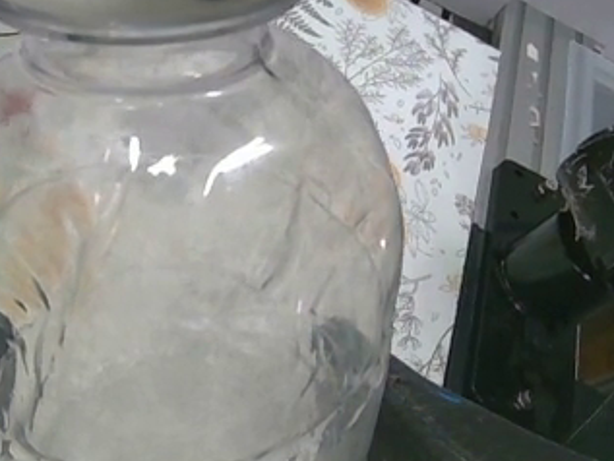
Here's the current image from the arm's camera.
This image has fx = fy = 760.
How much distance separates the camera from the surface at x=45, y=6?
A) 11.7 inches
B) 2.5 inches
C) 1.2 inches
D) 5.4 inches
B)
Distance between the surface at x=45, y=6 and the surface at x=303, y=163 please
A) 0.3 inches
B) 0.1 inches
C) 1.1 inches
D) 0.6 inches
C)
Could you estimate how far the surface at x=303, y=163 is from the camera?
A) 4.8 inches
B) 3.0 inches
B)
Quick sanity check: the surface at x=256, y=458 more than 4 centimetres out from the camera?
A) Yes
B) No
A)
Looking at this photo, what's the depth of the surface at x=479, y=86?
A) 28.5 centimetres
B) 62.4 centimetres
B)
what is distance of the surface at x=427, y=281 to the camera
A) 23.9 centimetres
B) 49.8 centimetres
B)
